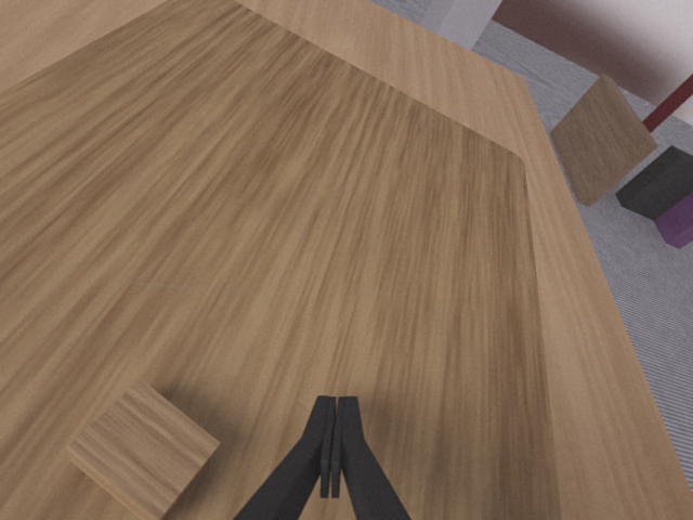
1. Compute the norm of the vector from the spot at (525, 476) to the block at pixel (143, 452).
Close to 145 millimetres.
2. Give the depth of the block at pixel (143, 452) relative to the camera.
Roughly 121 millimetres from the viewpoint.
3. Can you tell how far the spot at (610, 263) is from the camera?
Its depth is about 2248 millimetres.
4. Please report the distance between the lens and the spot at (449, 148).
I'd say 322 millimetres.
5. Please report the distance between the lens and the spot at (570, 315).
Estimated at 258 millimetres.
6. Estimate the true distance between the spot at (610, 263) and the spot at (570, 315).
They're about 2325 millimetres apart.
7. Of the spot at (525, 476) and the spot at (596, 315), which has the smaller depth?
The spot at (525, 476) is closer to the camera.
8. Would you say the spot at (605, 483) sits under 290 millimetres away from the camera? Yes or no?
yes
